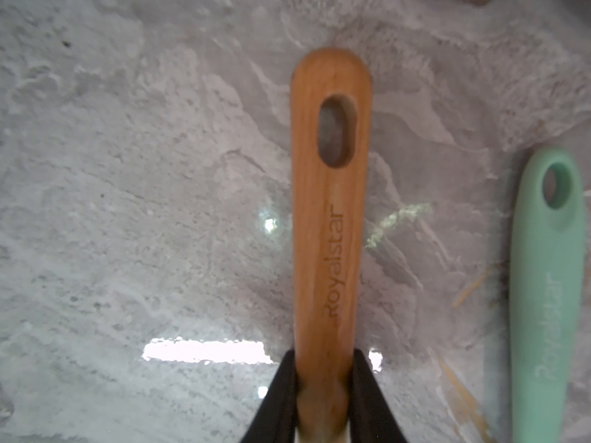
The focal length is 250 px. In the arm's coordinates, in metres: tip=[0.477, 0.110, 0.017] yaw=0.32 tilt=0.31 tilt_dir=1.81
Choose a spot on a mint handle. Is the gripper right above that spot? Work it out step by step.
Mint handle: pixel (546, 293)
Going straight down, the gripper lands at: (322, 365)
Offset right in the picture ≈ 0.071 m
Offset up in the picture ≈ 0.031 m
Picture right, in the arm's axes = (cos(yaw), sin(yaw)) = (cos(0.32), sin(0.32)) = (0.949, 0.315)
Picture up, in the arm's axes = (-sin(yaw), cos(yaw)) = (-0.315, 0.949)
Move = offset right · picture right + offset up · picture up = 0.071 · (0.949, 0.315) + 0.031 · (-0.315, 0.949) = (0.058, 0.052) m
Goal = tip + move = (0.477, 0.110) + (0.058, 0.052) = (0.535, 0.162) m
Distance to move = √(0.058² + 0.052²) = 0.078 m
Lined up (within 0.02 m)? 0.078 ≥ 0.02, so no
